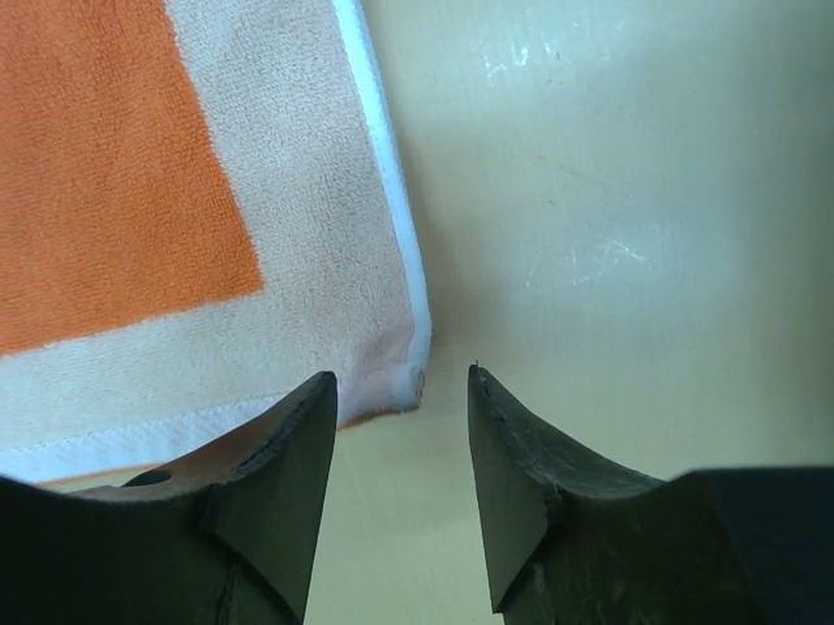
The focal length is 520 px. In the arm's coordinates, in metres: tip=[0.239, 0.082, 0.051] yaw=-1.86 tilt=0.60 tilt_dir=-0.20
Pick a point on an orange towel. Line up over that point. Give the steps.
Orange towel: pixel (117, 168)
Spot straight below the gripper: (408, 352)
Error right in the image ≈ -0.087 m
Error up in the image ≈ 0.061 m
Image right, in the arm's axes = (cos(yaw), sin(yaw)) = (cos(-1.86), sin(-1.86)) = (-0.285, -0.958)
Image up, in the arm's axes = (-sin(yaw), cos(yaw)) = (0.958, -0.285)
Move = error right × image right + error up × image up = -0.087 × (-0.285, -0.958) + 0.061 × (0.958, -0.285) = (0.083, 0.066) m
New position = tip + move = (0.239, 0.082) + (0.083, 0.066) = (0.322, 0.148) m
Distance to move = √(0.083² + 0.066²) = 0.106 m
Already lined up (within 0.02 m)? 0.106 ≥ 0.02, so no
